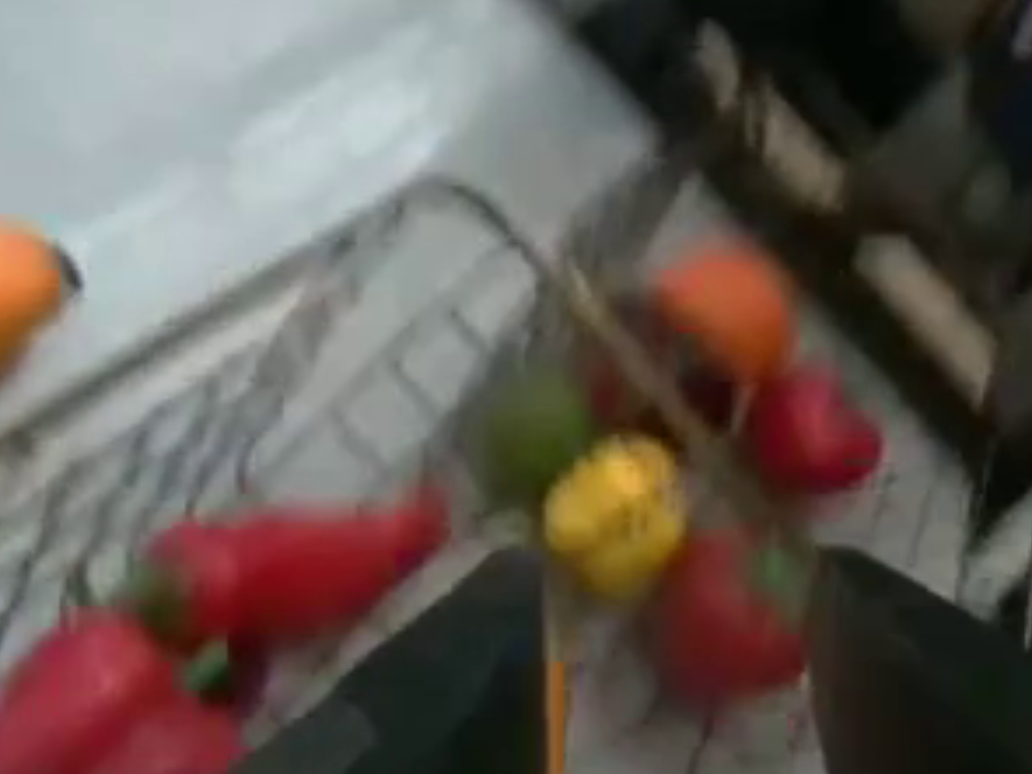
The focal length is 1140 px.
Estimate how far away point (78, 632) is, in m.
0.261
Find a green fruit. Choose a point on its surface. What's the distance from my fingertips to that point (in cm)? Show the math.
Where the fingertips would meet: at (679, 607), depth ≈ 11.0 cm
Green fruit: at (543, 429), depth ≈ 43.6 cm
Forward = object depth - fingertip depth = 43.6 - 11.0 = 32.6 cm
Right of the fingertips ≈ -2.2 cm
Down from the fingertips ≈ -1.1 cm
Straight-line distance = √(forward² + right² + down²) = √(32.6² + (-2.2)² + (-1.1)²) = 32.7 cm
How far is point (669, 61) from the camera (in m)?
0.693
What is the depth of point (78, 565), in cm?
32.1
